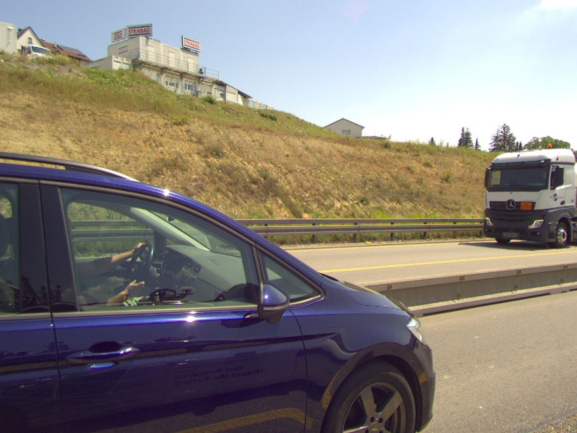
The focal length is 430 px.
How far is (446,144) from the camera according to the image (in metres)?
38.0

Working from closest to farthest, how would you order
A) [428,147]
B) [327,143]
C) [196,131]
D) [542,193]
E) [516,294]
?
[516,294] → [542,193] → [196,131] → [327,143] → [428,147]

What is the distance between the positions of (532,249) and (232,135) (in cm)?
1608

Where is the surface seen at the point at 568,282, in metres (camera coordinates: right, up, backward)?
(5.12, -1.15, -8.27)

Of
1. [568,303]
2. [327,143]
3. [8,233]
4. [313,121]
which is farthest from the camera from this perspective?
[313,121]

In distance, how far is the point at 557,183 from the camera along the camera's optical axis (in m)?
17.0

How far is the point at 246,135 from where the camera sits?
2519 cm

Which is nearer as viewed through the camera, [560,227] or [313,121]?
[560,227]

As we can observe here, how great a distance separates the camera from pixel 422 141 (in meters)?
35.5

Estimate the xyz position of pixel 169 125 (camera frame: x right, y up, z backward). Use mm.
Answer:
(-6545, 4779, -22805)

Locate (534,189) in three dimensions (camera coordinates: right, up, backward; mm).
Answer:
(9275, 988, -16885)

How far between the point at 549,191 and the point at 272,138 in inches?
585

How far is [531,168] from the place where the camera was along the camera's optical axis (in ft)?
62.1

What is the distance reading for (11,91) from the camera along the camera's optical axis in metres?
19.6

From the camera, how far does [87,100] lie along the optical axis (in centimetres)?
2160

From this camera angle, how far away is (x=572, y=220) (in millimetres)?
18100

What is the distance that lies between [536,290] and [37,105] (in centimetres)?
2098

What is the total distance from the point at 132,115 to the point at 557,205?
19.8 metres

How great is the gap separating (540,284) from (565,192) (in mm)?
11723

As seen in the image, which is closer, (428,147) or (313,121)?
(428,147)

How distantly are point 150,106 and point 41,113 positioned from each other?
6.15 metres

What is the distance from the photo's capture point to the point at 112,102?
22.4 meters

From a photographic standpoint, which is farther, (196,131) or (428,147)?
(428,147)
